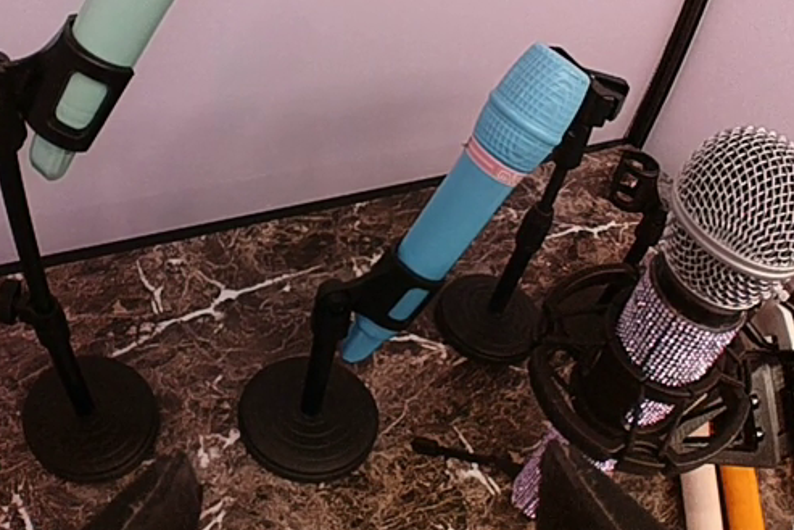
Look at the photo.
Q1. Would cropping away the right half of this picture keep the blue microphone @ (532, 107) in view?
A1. no

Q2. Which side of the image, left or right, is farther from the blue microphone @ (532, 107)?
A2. left

